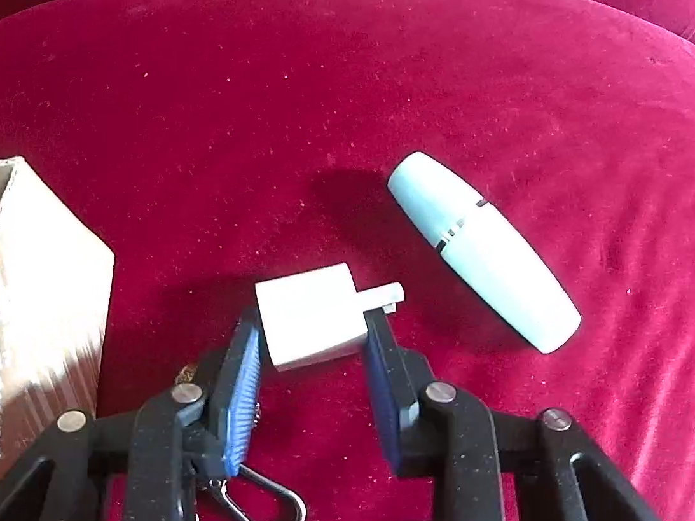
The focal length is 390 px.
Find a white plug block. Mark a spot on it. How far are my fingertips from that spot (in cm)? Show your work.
Where the fingertips would meet: at (320, 329), depth ≈ 12.9 cm
White plug block: at (312, 314), depth ≈ 11.2 cm
Ahead = object depth − fingertip depth = 11.2 − 12.9 = -1.7 cm
Right of the fingertips ≈ -0.2 cm
Down from the fingertips ≈ -0.9 cm
Total distance = √(ahead² + right² + down²) = √((-1.7)² + (-0.2)² + (-0.9)²) = 1.9 cm
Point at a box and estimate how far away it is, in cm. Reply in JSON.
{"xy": [26, 348], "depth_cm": 8.7}
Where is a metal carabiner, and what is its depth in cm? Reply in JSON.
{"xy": [217, 486], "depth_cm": 10.7}
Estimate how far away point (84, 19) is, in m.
0.250
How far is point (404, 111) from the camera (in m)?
0.180
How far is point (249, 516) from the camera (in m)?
0.105
